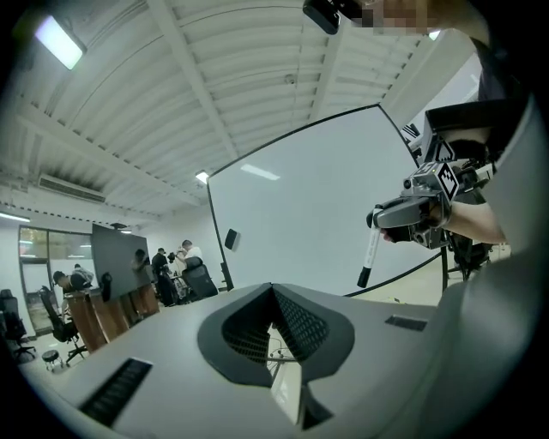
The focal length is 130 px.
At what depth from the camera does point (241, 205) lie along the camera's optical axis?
713mm

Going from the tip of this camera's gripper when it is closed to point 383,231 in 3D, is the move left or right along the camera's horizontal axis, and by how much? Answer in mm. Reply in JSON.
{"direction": "right", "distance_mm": 200}

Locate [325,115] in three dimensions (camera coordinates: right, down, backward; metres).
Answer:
(0.982, -1.874, -1.915)

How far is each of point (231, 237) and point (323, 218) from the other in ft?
1.614

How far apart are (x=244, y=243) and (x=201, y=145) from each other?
208.4cm

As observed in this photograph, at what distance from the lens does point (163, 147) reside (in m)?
1.549

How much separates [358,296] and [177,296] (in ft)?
10.379

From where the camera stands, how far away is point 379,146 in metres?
0.490

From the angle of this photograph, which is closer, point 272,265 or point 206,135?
point 272,265

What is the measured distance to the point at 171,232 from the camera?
12.440ft

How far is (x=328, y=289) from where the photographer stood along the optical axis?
21.51 inches

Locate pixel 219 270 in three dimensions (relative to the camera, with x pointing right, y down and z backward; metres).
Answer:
(-1.619, 1.645, -3.621)

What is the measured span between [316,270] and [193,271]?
175.6 centimetres

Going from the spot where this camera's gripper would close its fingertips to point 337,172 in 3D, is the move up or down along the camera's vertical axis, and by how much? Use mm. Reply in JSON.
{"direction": "up", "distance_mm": 264}

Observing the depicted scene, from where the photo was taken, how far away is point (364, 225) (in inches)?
20.14

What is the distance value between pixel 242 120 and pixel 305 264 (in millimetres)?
2121

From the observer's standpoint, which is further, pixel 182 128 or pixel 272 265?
pixel 182 128

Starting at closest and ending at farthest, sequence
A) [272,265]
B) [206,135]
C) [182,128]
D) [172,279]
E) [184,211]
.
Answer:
[272,265] → [182,128] → [206,135] → [172,279] → [184,211]

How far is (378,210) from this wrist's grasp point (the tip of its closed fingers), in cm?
18.7

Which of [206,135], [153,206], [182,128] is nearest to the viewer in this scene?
[182,128]

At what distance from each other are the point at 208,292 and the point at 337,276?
1806mm

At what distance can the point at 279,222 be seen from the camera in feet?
2.096

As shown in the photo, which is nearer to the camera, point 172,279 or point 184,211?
point 172,279

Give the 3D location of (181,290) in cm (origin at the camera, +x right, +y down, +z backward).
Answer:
(-190.6, 154.8, -217.0)

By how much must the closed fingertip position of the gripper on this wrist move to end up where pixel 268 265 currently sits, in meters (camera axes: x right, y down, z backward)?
(-0.025, 0.199, -0.534)

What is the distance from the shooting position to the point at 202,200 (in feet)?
12.903

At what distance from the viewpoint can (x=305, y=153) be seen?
0.611 m
